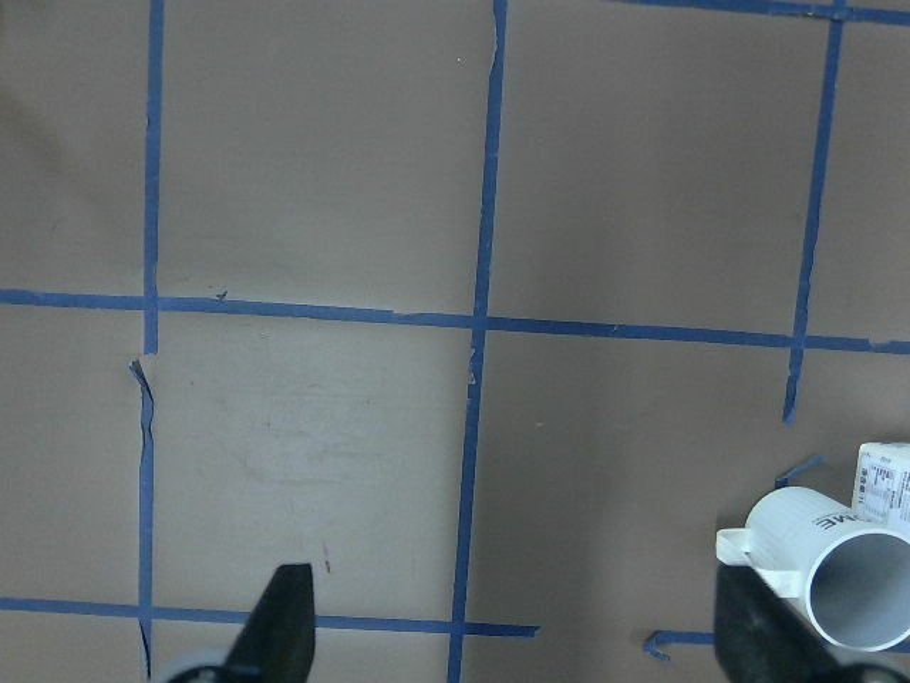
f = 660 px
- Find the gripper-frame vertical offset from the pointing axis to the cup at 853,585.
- down: 0.149 m
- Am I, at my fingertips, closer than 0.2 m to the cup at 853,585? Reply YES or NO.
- NO
